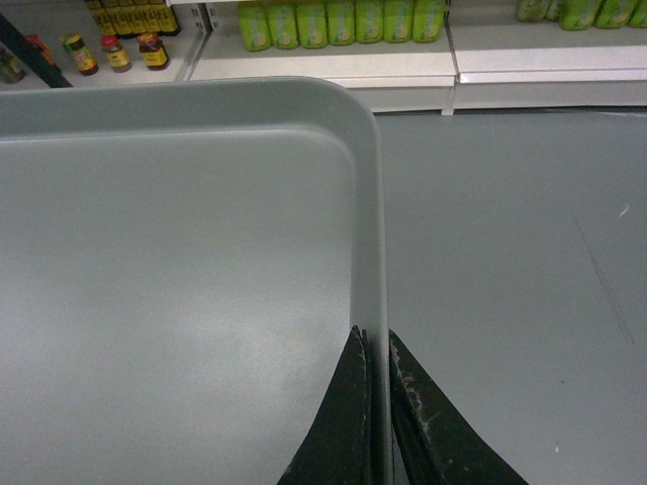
Of point (x=209, y=451) and point (x=257, y=115), the shallower in depth is point (x=209, y=451).
Of point (x=159, y=388) and point (x=111, y=45), the shallower in depth is point (x=159, y=388).
Of point (x=92, y=73) and point (x=601, y=251), the shallower in depth is point (x=601, y=251).
The 3D distance between point (x=313, y=29) and point (x=601, y=251) comes to 1.102 m.
The actual distance between point (x=257, y=115) and point (x=111, y=45) is close to 1.542 m.
Along the camera's viewing axis, point (x=313, y=29) is 1.349 m out.
